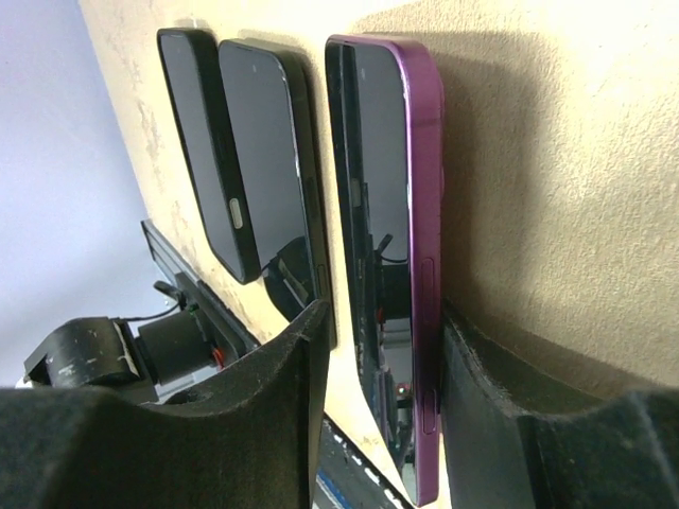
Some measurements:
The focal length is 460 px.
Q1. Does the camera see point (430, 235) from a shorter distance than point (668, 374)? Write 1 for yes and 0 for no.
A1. 0

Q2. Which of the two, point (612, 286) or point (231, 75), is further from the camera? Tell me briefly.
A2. point (231, 75)

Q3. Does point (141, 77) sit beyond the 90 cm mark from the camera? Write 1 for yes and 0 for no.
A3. 0

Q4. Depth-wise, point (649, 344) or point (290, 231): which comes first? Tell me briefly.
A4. That would be point (649, 344).

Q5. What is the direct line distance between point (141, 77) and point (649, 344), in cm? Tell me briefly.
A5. It's about 43.3 cm.

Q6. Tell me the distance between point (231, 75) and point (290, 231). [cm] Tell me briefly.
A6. It comes to 7.4 cm.

